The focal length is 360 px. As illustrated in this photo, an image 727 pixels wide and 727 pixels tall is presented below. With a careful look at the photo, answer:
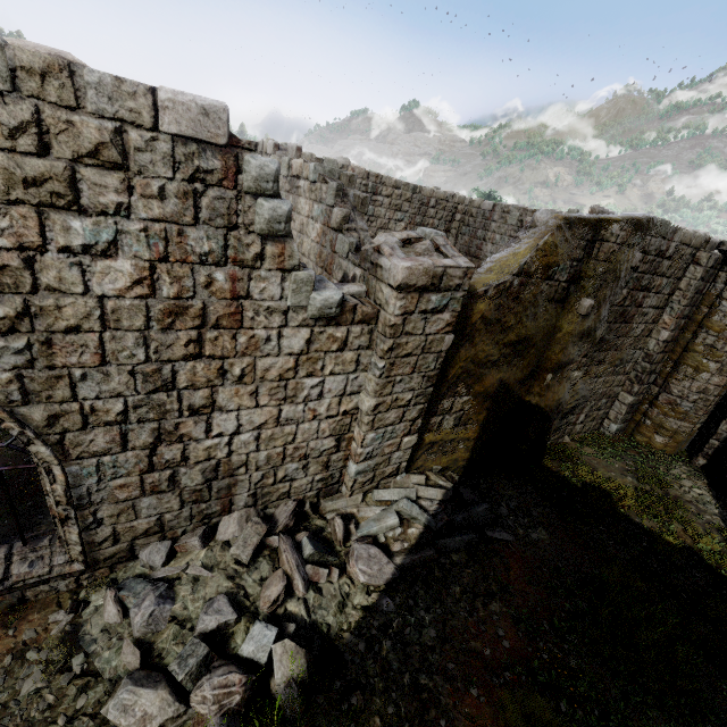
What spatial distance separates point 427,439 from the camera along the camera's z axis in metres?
7.58

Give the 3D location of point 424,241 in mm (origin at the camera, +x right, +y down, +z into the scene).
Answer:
(964, -1937, 5766)

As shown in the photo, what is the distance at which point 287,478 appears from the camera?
20.6ft

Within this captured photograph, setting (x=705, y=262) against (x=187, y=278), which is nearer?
(x=187, y=278)

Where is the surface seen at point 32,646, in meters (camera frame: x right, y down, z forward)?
(-4.19, 3.58, 4.60)

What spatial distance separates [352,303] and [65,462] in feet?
13.5

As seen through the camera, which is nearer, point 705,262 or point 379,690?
point 379,690

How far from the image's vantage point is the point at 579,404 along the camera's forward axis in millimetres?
10500

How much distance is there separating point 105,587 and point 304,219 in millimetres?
8042

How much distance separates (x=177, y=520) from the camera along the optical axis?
559cm

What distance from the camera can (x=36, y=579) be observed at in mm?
4895

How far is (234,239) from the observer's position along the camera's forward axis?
4094 millimetres

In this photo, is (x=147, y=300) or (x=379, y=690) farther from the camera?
(x=379, y=690)

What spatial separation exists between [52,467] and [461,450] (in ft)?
23.9

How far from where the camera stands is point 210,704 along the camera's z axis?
3.93 m

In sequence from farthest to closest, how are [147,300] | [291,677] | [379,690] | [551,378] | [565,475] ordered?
[565,475] → [551,378] → [379,690] → [291,677] → [147,300]

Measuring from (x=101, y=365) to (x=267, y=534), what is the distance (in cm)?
364

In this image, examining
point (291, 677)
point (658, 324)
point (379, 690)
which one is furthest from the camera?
point (658, 324)

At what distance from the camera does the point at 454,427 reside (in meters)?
7.98

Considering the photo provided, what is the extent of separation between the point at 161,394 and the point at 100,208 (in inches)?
85.3

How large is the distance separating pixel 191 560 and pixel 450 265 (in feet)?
19.0

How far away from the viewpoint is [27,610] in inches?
195

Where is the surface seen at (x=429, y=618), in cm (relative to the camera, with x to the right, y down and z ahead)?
(103, 394, 562)
